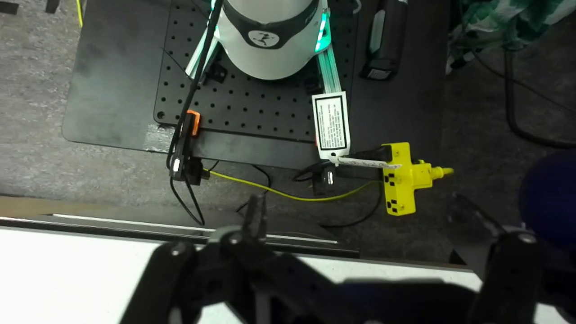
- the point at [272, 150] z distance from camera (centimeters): 52
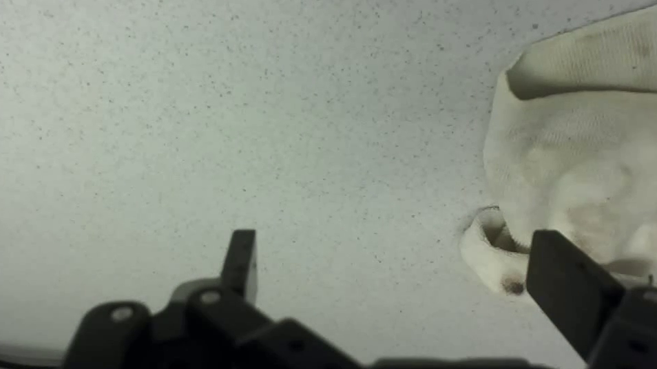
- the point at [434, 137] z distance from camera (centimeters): 34
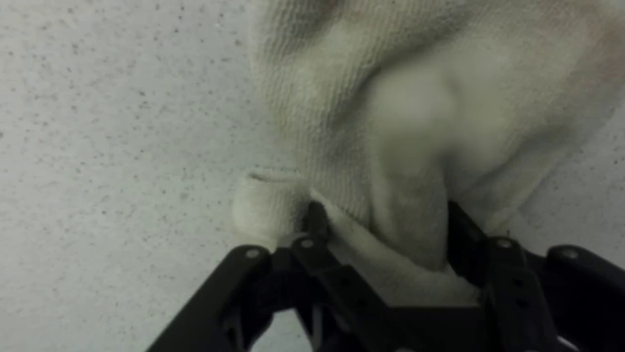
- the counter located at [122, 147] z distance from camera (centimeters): 16
